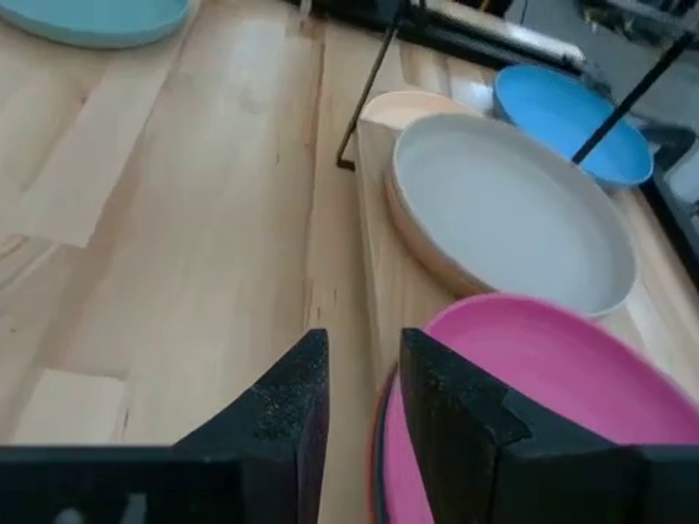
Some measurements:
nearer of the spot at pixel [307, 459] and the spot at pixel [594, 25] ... the spot at pixel [307, 459]
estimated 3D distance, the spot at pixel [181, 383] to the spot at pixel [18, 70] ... 28 centimetres
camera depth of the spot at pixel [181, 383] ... 25 centimetres
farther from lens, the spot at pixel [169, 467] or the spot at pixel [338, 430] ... the spot at pixel [338, 430]
